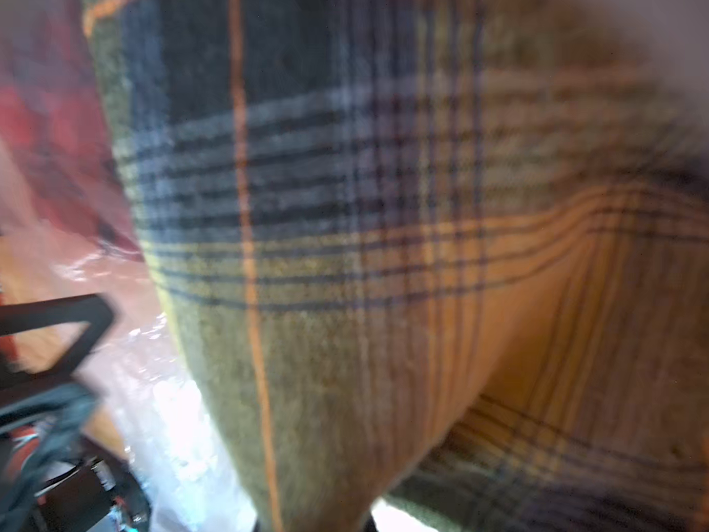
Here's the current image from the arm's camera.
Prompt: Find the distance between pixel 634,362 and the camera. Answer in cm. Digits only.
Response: 9.1

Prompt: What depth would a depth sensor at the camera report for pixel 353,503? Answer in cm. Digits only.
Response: 6.3

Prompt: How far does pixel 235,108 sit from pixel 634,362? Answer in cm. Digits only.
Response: 10.3

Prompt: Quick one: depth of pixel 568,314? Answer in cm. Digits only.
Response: 8.9

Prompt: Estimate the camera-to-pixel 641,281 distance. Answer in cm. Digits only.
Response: 8.7

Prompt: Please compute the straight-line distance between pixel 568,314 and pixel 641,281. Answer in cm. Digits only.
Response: 1.6

